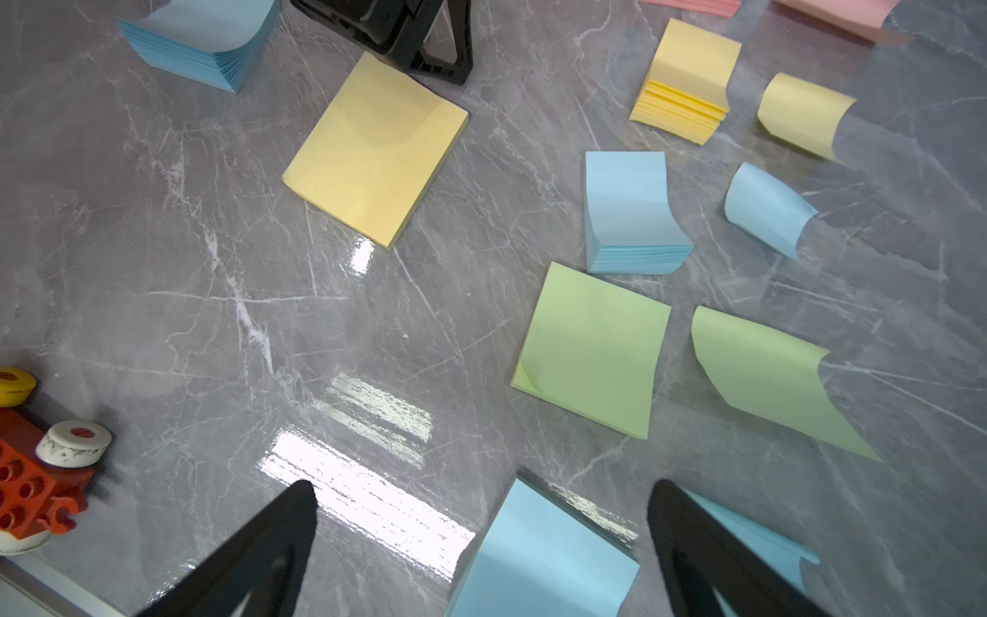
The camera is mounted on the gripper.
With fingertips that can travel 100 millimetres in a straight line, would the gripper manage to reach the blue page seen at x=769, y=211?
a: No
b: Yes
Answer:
a
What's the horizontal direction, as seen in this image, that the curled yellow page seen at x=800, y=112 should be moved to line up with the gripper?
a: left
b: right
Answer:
a
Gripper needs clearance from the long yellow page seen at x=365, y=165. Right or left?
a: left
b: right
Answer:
b
